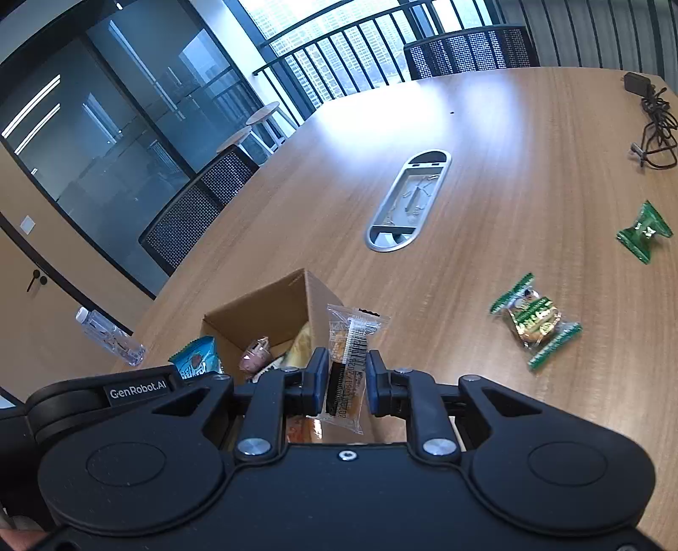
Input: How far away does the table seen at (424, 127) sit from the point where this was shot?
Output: Somewhere near 61 centimeters.
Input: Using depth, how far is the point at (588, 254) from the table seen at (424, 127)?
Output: That's roughly 46 centimeters.
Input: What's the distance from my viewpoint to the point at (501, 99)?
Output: I'd estimate 56 centimeters.
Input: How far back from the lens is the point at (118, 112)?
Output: It's 140 centimeters away.
